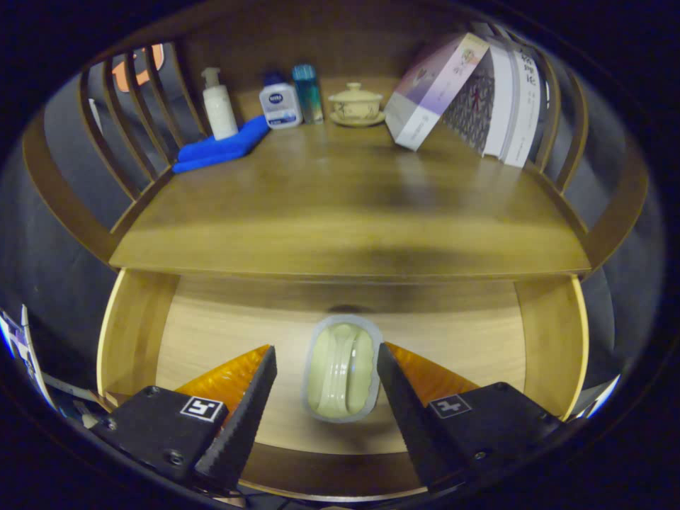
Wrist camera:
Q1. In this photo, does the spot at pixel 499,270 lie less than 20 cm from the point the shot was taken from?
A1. yes

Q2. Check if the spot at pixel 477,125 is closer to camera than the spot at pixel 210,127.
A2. yes

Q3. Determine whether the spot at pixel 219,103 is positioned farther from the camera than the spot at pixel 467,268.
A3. yes

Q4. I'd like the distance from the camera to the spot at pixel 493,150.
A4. approx. 22.4 cm

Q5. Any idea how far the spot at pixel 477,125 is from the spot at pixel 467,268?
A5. approx. 24.0 cm

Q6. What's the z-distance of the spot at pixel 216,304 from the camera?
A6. approx. 25.1 cm

